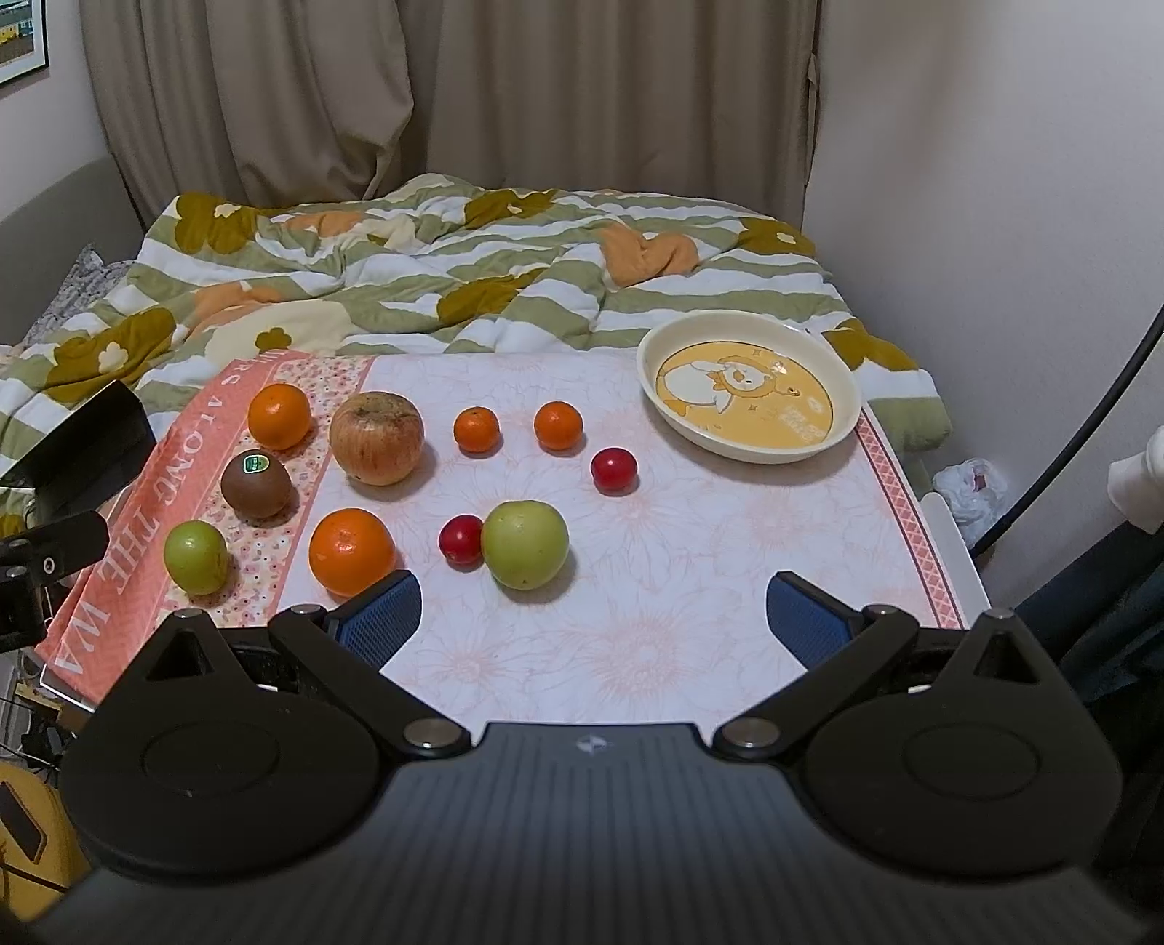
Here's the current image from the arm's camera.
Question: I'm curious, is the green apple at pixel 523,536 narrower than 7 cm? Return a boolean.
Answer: true

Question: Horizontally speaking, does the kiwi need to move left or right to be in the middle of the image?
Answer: right

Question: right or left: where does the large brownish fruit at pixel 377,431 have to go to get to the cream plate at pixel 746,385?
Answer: right

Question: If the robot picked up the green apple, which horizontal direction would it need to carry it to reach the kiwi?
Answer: left

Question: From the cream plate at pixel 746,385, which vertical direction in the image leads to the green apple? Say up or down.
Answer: down

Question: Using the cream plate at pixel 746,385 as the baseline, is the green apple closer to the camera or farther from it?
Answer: closer

